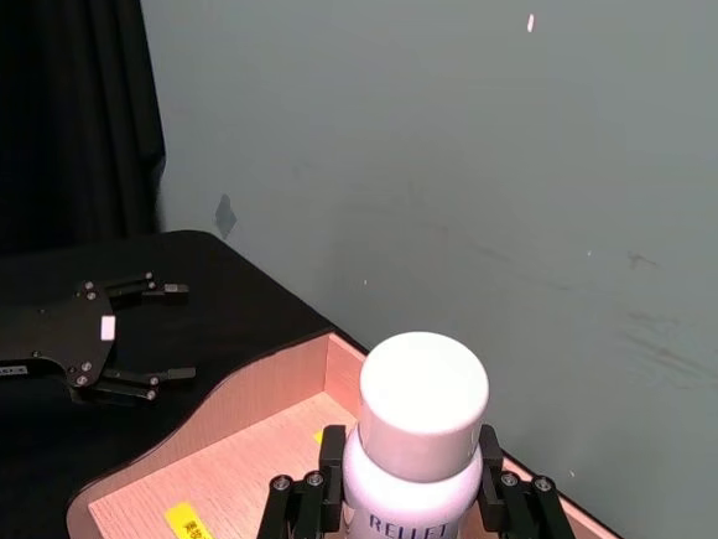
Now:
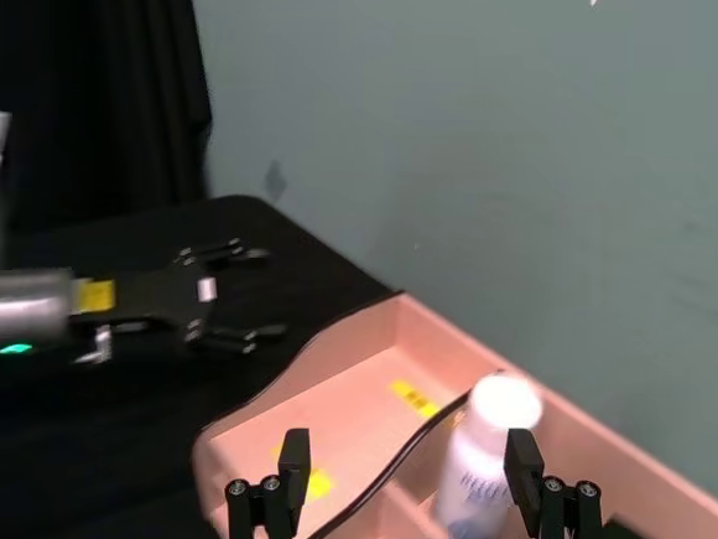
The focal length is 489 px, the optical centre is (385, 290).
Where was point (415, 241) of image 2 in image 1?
[363, 276]
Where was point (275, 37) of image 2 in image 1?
[224, 68]
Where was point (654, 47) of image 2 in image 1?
[594, 71]
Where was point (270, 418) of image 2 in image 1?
[164, 478]
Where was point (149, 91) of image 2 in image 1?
[96, 121]
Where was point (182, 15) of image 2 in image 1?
[134, 47]
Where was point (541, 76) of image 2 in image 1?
[483, 102]
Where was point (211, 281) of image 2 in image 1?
[112, 320]
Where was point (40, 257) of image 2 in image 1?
out of view
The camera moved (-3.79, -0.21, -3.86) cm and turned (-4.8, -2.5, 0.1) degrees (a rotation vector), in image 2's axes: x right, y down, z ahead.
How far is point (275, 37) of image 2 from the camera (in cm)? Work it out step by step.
Match in image 1: (224, 68)
Lens distortion: small
Without the rotation = (224, 68) rotated by (4.8, 2.5, -0.1) degrees = (241, 20)
Disparity in x = 241 − 275 = -34 px
Pixels from centre = 241 − 385 = -144 px
Depth = (focal length × move right − pixels from centre × move ahead) / disparity = (489 × (-3.79) − (-144) × (-3.86)) / (-34) = (-1853.31 − 555.84) / (-34) = -2409.15 / (-34) = 70.9 cm
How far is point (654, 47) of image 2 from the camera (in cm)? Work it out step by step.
Match in image 1: (594, 71)
Lens distortion: small
Without the rotation = (594, 71) rotated by (4.8, 2.5, -0.1) degrees = (629, 14)
Disparity in y = 14 − 47 = -33 px
Pixels from centre = 14 − 290 = -276 px
Depth = (focal length × move down − pixels from centre × move ahead) / disparity = (489 × (-0.21) − (-276) × (-3.86)) / (-33) = (-102.69 − 1065.36) / (-33) = -1168.05 / (-33) = 35.4 cm
